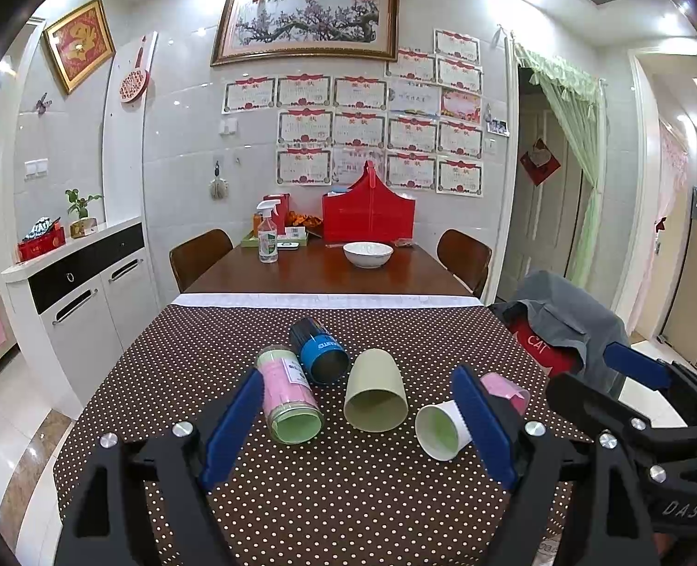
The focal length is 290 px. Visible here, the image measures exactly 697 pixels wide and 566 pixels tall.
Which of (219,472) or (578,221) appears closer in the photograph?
(219,472)

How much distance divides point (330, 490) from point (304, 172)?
1329 millimetres

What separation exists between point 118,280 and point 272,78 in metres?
1.268

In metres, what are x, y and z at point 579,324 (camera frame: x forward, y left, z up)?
(0.565, -0.607, -0.102)

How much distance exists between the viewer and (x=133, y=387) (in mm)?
348

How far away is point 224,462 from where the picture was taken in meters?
0.071

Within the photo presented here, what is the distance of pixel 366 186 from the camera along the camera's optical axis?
1.175 meters

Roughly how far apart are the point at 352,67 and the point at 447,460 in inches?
60.59

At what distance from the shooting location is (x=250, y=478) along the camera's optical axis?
25.1 cm

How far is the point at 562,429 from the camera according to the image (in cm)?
28.8

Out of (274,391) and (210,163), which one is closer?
(274,391)

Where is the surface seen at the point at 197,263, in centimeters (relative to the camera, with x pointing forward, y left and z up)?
(93.7, 55.2, 7.5)

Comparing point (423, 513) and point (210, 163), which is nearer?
point (423, 513)

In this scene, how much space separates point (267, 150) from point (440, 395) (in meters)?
1.318

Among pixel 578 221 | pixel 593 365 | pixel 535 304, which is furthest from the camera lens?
pixel 578 221

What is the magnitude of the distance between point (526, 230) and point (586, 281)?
70.2 cm

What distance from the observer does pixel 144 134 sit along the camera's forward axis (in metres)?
1.140

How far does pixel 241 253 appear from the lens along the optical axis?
1.055 metres

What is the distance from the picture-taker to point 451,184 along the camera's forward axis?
1371mm

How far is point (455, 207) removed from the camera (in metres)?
1.420

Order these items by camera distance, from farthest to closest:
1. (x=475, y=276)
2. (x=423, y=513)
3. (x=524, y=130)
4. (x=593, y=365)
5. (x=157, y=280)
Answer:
(x=524, y=130), (x=157, y=280), (x=475, y=276), (x=593, y=365), (x=423, y=513)

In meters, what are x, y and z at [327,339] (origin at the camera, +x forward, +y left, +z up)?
(0.419, 0.032, -0.084)

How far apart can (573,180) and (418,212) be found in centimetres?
141.2
